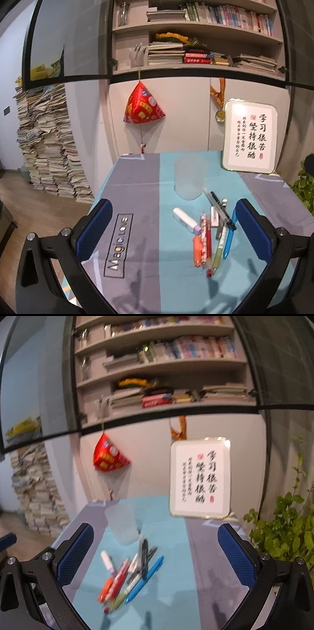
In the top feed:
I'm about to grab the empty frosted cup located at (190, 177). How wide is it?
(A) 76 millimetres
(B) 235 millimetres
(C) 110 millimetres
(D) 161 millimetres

(A) 76 millimetres

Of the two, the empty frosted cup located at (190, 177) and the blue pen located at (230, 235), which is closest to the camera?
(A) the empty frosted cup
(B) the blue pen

(B) the blue pen

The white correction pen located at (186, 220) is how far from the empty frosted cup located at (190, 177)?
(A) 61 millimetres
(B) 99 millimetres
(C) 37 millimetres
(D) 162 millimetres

(B) 99 millimetres

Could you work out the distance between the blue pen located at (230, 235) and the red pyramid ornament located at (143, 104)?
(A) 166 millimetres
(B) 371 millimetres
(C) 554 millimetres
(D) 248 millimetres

(C) 554 millimetres

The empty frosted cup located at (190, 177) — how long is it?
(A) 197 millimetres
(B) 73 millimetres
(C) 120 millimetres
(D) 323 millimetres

(C) 120 millimetres

